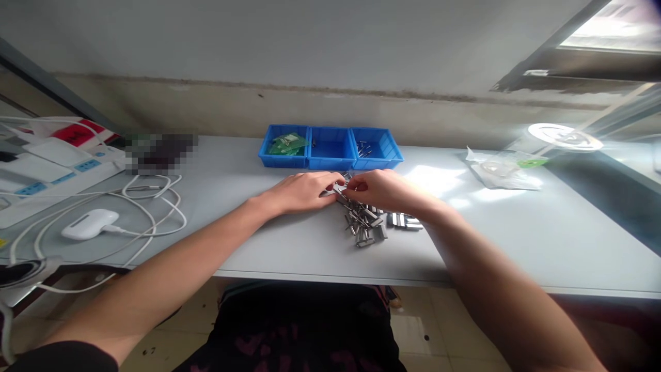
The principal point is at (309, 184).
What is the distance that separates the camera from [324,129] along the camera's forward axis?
15.78 inches

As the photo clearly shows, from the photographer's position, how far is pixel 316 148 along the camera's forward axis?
41.2cm

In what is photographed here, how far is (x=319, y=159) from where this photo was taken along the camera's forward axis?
0.320 m

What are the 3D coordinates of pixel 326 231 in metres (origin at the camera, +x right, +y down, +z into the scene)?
(0.028, 0.104, 0.270)

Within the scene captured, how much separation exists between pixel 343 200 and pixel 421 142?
387 millimetres

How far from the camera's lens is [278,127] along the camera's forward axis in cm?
39.6

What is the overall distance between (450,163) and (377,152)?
0.290 metres

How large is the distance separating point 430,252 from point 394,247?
0.191ft

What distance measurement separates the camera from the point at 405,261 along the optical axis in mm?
250

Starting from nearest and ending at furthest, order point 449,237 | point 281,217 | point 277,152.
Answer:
1. point 449,237
2. point 281,217
3. point 277,152

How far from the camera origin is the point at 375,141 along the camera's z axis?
429 mm

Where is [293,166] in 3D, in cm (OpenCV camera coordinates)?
(-3.2, -5.3, 35.1)

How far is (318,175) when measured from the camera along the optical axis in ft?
0.863

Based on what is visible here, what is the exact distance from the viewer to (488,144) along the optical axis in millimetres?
480

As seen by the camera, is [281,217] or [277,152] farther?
[277,152]

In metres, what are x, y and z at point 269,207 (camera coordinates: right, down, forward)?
(-0.056, 0.042, 0.230)

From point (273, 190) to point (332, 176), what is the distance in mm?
101

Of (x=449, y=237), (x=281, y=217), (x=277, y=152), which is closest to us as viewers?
(x=449, y=237)

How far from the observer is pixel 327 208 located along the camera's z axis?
29.6 cm

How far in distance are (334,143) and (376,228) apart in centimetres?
28.0

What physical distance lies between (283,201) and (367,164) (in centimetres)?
21.5

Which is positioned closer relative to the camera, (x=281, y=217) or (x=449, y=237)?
(x=449, y=237)
